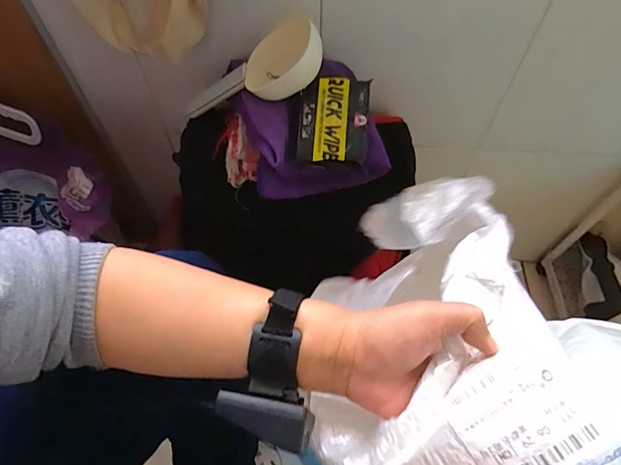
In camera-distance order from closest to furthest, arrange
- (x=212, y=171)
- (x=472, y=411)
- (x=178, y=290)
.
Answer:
1. (x=472, y=411)
2. (x=178, y=290)
3. (x=212, y=171)

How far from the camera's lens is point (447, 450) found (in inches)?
9.77

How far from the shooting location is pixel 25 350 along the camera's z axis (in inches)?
9.45

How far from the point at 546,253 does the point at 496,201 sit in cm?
21.2

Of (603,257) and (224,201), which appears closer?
(224,201)

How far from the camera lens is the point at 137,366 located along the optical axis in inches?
11.56

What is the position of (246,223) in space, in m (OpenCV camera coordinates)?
(-0.093, -0.013, 0.569)

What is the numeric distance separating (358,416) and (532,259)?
69.9 cm

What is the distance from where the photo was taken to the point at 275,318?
0.278 metres

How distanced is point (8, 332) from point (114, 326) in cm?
6.0

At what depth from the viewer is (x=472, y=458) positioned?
246 mm

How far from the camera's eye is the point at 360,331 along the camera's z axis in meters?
0.268

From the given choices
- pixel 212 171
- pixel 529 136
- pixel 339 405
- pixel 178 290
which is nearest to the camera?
pixel 178 290

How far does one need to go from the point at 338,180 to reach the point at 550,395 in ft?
0.903

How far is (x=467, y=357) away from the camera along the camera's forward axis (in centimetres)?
27.5

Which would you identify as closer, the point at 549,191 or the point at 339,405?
the point at 339,405

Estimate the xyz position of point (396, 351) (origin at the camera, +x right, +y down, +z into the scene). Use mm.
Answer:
(55, 77, 258)

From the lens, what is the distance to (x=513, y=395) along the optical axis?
0.249 metres

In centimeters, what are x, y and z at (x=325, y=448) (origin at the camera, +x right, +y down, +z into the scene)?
(1.1, 16.2, 29.9)

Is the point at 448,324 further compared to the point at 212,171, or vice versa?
the point at 212,171

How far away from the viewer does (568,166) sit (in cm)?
64.0

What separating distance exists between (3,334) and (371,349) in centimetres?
22.6

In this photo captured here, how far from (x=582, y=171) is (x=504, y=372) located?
0.528m
